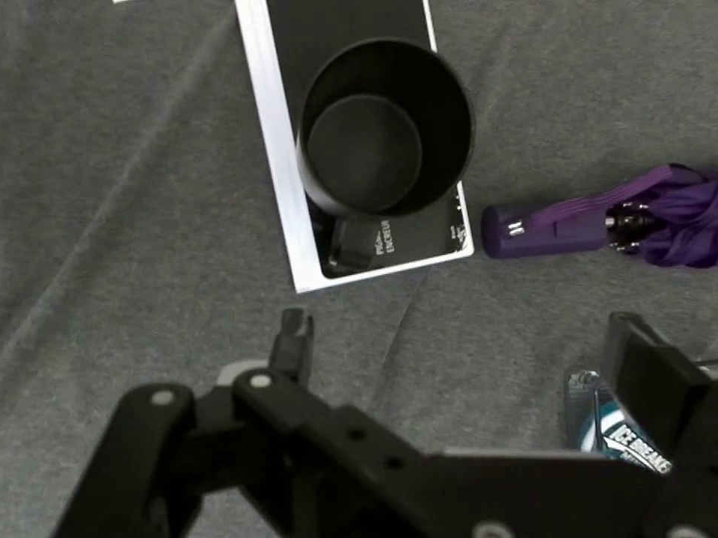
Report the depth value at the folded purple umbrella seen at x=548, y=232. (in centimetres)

The folded purple umbrella seen at x=548, y=232 is at a depth of 36 centimetres.

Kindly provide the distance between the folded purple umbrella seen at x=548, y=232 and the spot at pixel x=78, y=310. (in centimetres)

As the crow flies, the folded purple umbrella seen at x=548, y=232 to the spot at pixel x=78, y=310 is 31 centimetres.

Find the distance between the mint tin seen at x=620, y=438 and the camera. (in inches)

The mint tin seen at x=620, y=438 has a depth from the camera of 15 inches.

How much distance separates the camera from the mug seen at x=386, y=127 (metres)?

From the lens, the mug seen at x=386, y=127 is about 0.33 metres away.

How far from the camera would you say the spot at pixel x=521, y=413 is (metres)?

The distance between the lens and the spot at pixel x=521, y=413 is 0.40 metres.

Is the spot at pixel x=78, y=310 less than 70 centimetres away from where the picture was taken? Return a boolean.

true

